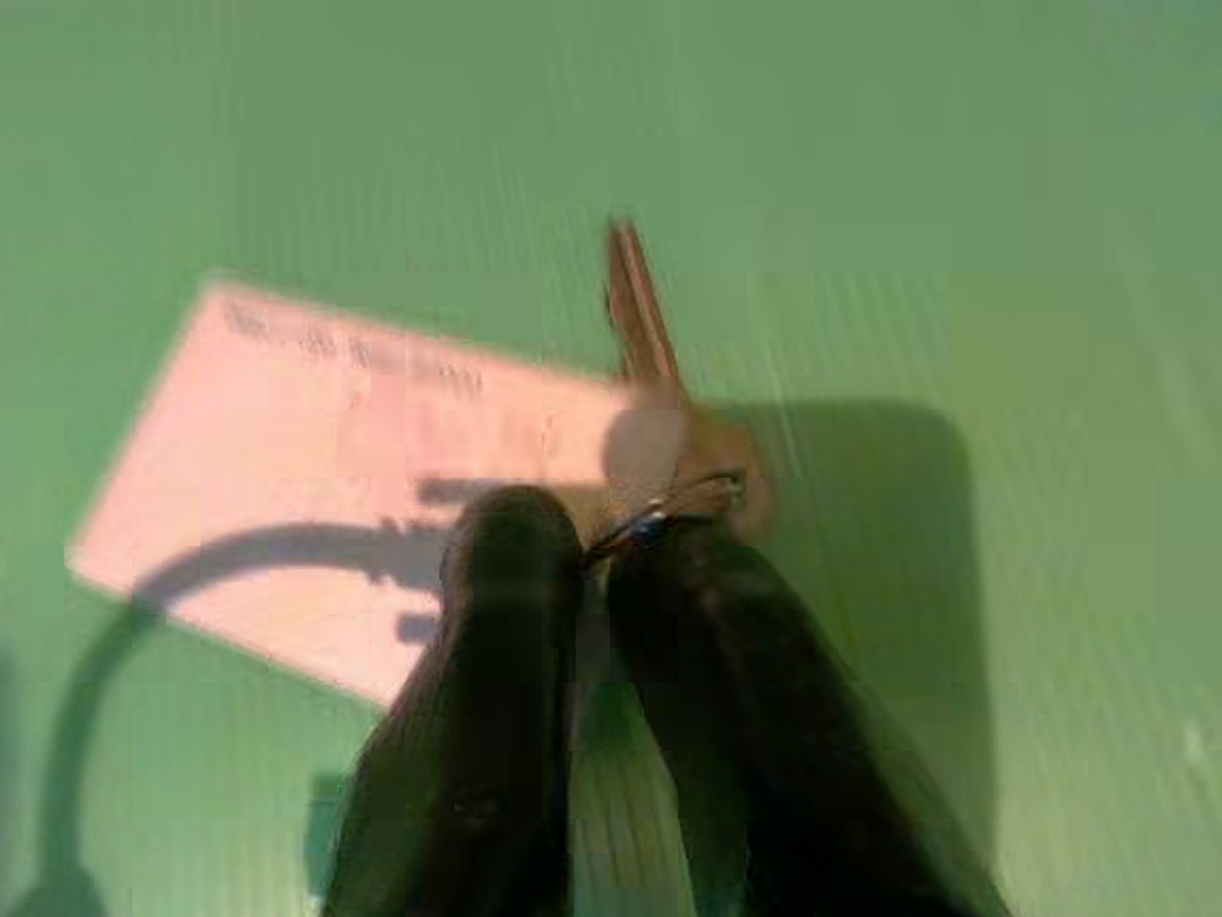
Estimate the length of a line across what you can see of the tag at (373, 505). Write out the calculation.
Actual size ≈ 5.2 cm
Opposite edges: (304, 670), (443, 340)
Size in pixels = sqrt((443 - 304)^2 + (670 - 340)^2) = 358 px
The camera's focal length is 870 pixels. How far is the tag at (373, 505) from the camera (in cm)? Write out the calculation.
Distance = focal length * actual size / size in pixels = 870 * 5.2 / 358 = 12.6 cm
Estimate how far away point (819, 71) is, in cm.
13.5
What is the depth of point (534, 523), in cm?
10.0
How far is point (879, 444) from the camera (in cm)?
12.2
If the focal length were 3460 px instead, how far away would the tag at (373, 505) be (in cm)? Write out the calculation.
Distance = focal length * actual size / size in pixels = 3460 * 5.2 / 358 = 50.3 cm
